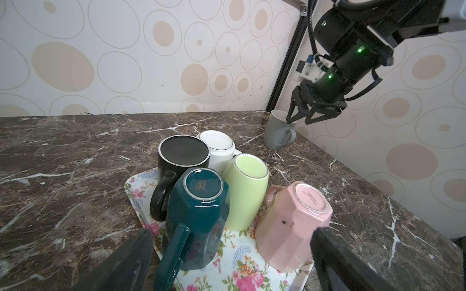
Prompt: If this image were mirrored left-to-right, would the grey mug near (280, 133) then be to the left or right of the black mug near (183, 152)?
Response: Left.

Prompt: If the robot visits the black mug near (183, 152) first and then the grey mug near (280, 133), which way does it travel between them, right or left?
Response: Right.

Prompt: Would the grey mug near (280, 133) lead if the grey mug near (280, 133) and the white mug near (219, 141) got reeled in toward the camera together?
Response: No.

Prompt: If the dark teal mug near (198, 210) gets picked up only if it is not closer to the camera than the white mug near (219, 141), does the dark teal mug near (198, 210) get picked up?
Response: No.

Prompt: If the robot must leave behind whichever item appears nearer the top of the photo, which of the white mug near (219, 141) or the dark teal mug near (198, 210) does it take?
Response: The dark teal mug.

